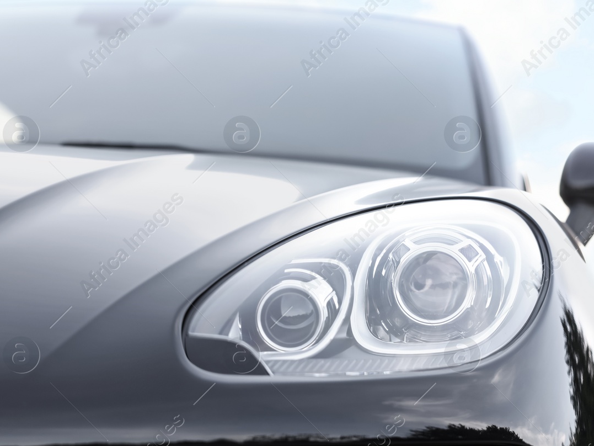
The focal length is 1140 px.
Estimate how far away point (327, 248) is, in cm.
164.3
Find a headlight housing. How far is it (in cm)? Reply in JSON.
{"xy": [377, 295], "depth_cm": 159.0}
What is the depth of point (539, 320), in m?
1.561
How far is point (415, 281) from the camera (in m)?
1.601
